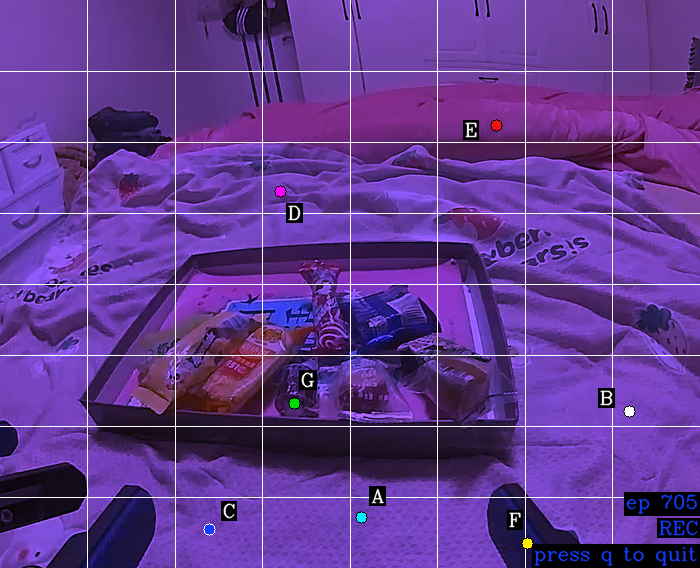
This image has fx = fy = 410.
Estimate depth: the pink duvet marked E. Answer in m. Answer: Roughly 0.751 m from the viewpoint.
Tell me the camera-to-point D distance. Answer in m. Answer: It's 0.610 m away.
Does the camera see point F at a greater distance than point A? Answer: no
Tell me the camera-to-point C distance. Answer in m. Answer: Point C sits about 0.191 m away.
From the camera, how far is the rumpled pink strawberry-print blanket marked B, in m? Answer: I'd say 0.218 m.
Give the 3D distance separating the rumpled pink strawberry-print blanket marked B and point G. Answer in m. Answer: Somewhere around 0.226 m.
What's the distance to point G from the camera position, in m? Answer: Looks like 0.247 m.
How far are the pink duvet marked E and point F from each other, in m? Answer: About 0.819 m, straight-line.
